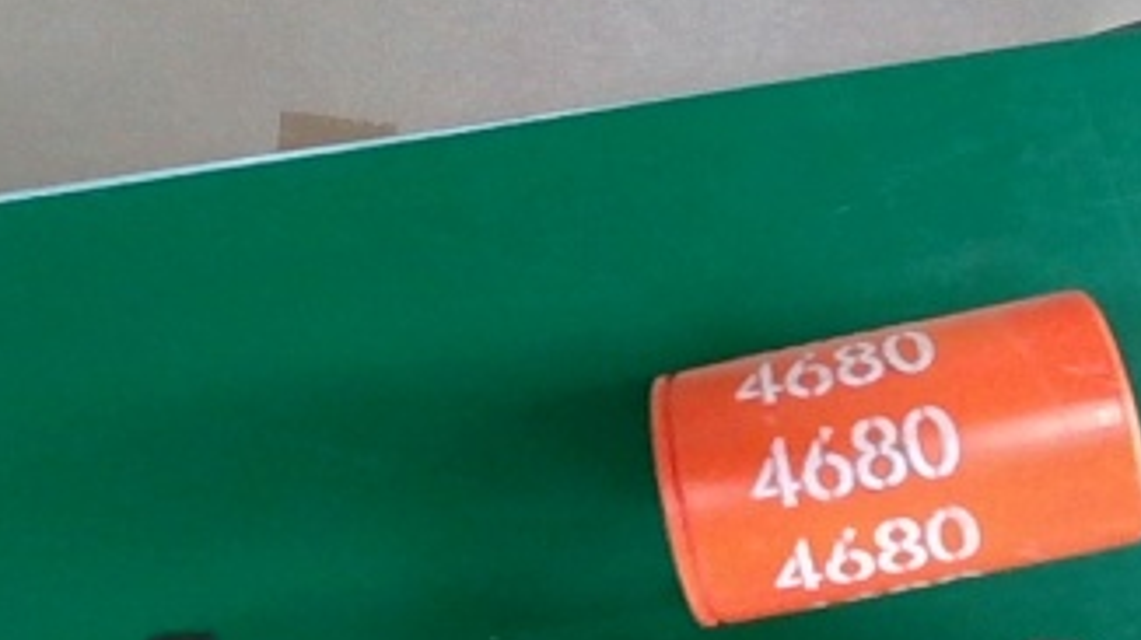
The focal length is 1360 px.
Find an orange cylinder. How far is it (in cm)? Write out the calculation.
Position in the image: (960, 445)
Edges: (663, 505), (1136, 410)
Size in pixels = √((1136 - 663)² + (505 - 410)²) = 482 px
Actual size ≈ 7.1 cm
Depth = focal length × actual size / size in pixels = 1360 × 7.1 / 482 = 20.0 cm
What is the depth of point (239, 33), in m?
0.34
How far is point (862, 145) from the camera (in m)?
0.26
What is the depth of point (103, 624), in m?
0.27
